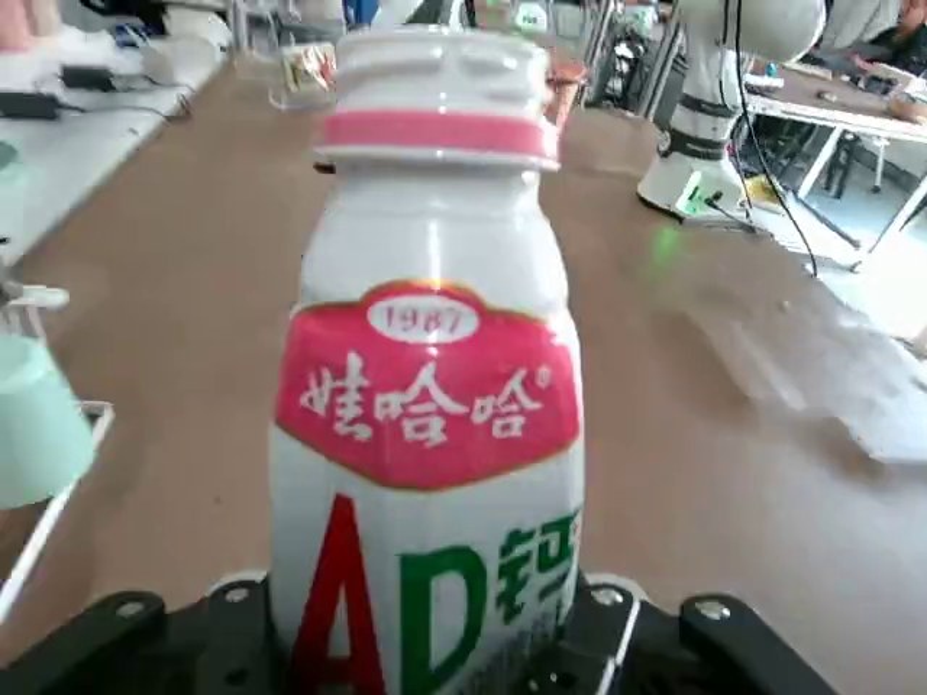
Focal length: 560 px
**Question:** Once the image is turned upside down by a half-turn rotation, is the red label near (423, 387) on the left or right of the mint cup near (47, 440)?
**Answer:** left

**Question:** To drag a cursor across this photo from the red label near (423, 387) to the mint cup near (47, 440), which way would you move the mouse, left or right?
**Answer:** left

**Question:** If someone wrongly assumed the mint cup near (47, 440) and the red label near (423, 387) were equally far from the camera, would they overestimate or underestimate how big the mint cup near (47, 440) is compared with the red label near (423, 387)?
**Answer:** underestimate

**Question:** If a cord tied at the lens exactly reached the mint cup near (47, 440), would it be too short for the bottle near (426, 433)?
**Answer:** no

